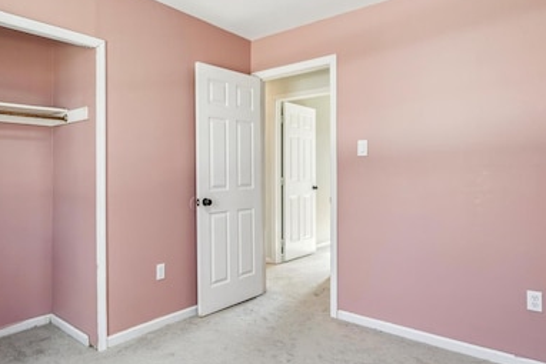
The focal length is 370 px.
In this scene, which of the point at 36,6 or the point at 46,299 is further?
the point at 46,299

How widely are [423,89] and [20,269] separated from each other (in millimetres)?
3226

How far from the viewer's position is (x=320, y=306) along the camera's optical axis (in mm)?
3279

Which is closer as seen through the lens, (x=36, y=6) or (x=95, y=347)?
(x=36, y=6)

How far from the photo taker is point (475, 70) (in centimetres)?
245

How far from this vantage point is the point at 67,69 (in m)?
2.64

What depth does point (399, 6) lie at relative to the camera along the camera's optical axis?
2708 mm

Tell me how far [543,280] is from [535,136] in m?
0.84

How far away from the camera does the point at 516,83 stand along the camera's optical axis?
2329 mm

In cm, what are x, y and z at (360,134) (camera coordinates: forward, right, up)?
(290, 66, 37)

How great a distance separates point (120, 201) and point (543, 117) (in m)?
2.67

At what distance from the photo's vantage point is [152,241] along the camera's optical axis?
2.70m

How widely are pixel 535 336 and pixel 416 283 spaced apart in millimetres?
678

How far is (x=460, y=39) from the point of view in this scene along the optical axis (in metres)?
2.49

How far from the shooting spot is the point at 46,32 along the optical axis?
2035 mm

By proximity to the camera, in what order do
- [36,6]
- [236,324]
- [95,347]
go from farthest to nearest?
[236,324] → [95,347] → [36,6]

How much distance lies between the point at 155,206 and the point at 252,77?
1.49 m

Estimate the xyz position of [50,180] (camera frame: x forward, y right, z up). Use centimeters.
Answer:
(281, -179, 1)

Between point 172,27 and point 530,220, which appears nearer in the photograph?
point 530,220

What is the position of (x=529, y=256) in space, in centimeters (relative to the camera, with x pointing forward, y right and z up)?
(233, 150, -43)

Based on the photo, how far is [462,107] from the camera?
8.21 feet

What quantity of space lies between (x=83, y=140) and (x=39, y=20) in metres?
0.80

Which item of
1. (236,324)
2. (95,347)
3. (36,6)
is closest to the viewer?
(36,6)
